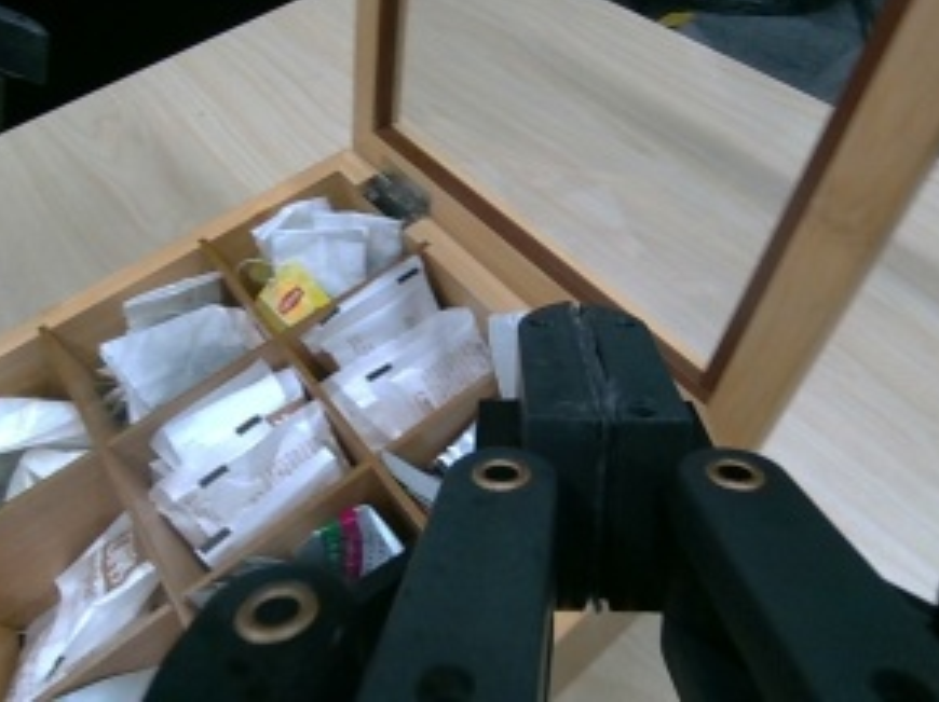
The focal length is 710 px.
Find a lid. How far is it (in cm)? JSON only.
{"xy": [484, 50], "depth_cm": 28.2}
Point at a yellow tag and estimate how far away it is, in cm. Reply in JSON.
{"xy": [293, 296], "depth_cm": 29.5}
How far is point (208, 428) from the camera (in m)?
0.255
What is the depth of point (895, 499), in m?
0.286
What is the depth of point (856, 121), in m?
0.156
